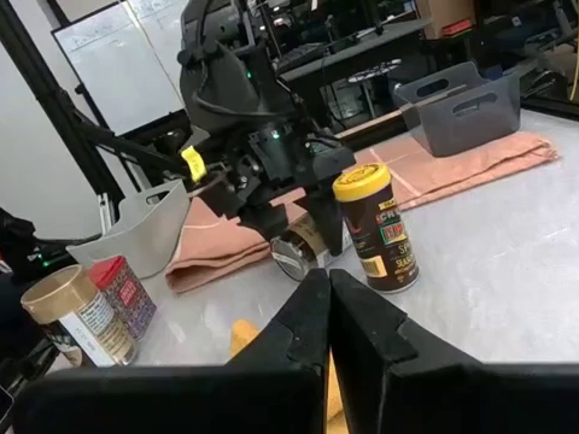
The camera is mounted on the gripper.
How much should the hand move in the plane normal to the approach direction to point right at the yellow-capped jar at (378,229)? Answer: Right 0.060 meters; down 0.069 meters
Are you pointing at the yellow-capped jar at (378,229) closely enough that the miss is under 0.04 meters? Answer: No
